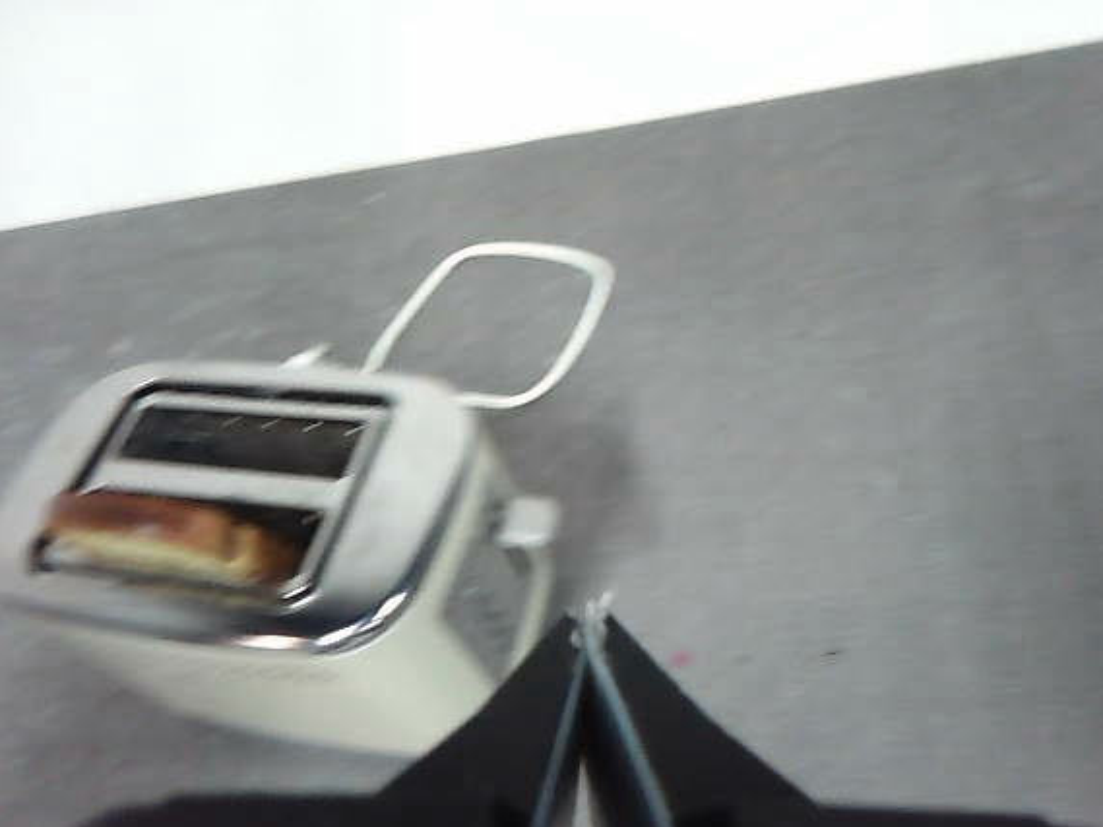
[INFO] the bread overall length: 5 inches
